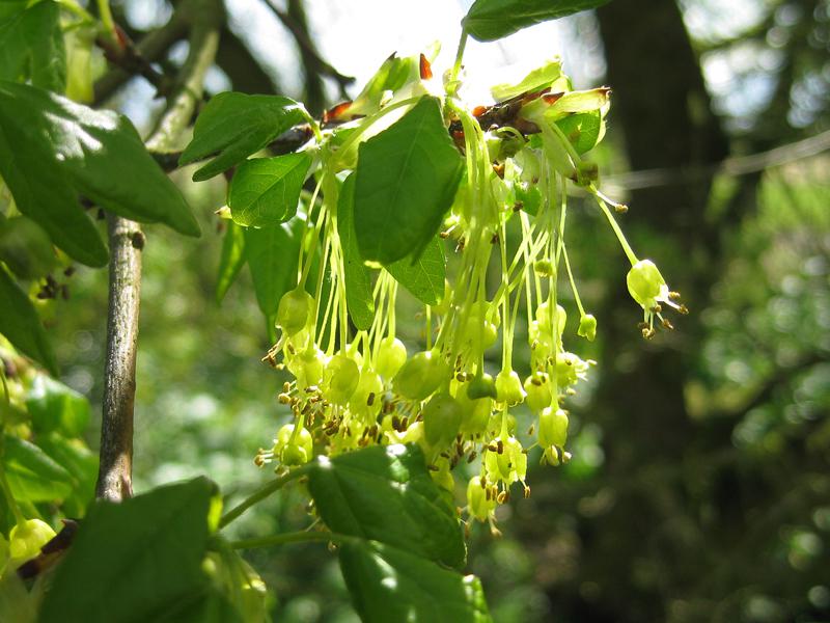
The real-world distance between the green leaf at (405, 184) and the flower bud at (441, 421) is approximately 3.1 cm.
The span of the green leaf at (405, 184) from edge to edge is 1.1 cm.
